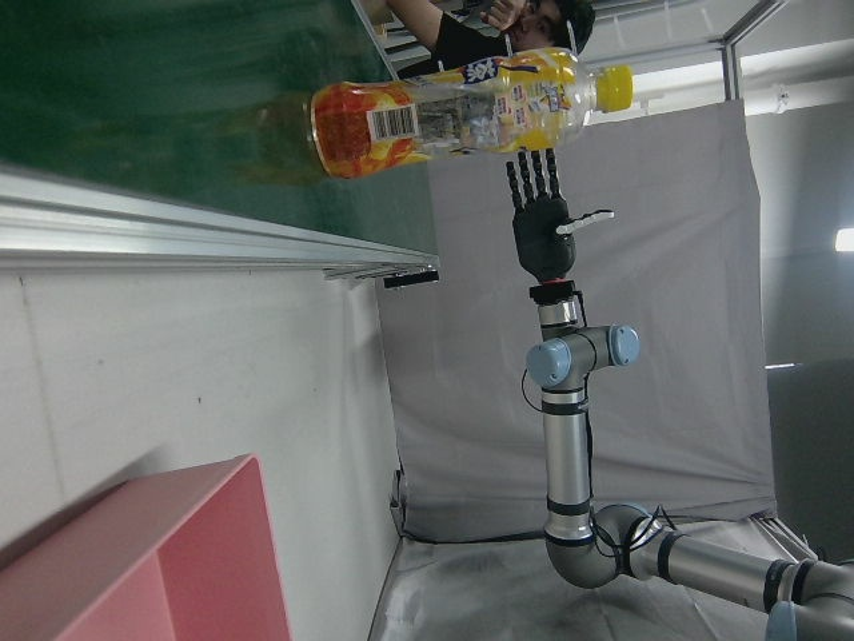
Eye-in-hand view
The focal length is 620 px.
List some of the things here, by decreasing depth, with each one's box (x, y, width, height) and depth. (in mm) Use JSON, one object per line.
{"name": "pink box", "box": [0, 455, 291, 186], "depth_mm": 521}
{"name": "plastic drink bottle", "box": [311, 48, 321, 130], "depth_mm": 446}

